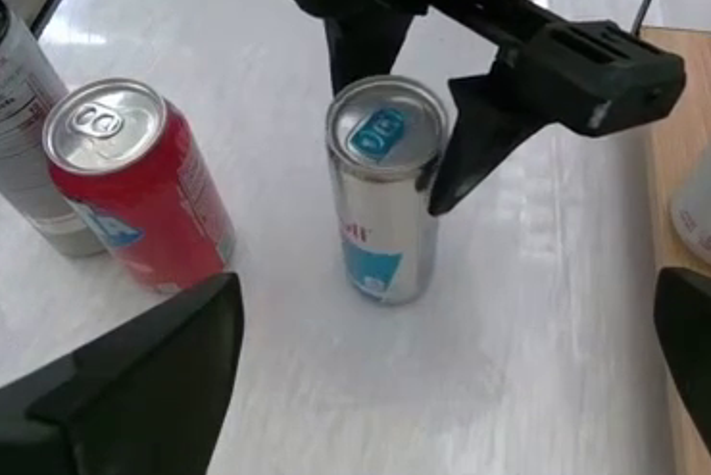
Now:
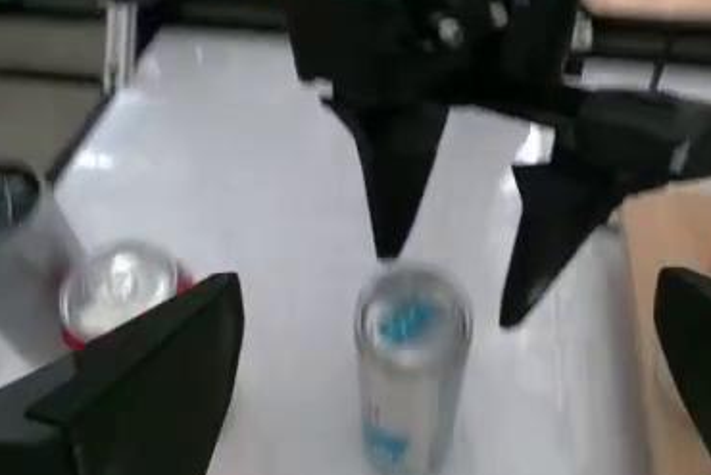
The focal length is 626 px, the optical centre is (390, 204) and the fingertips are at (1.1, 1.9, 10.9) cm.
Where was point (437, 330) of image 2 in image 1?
[417, 134]
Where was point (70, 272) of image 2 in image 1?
[51, 106]
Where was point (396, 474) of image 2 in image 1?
[385, 294]
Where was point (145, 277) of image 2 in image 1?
[133, 119]
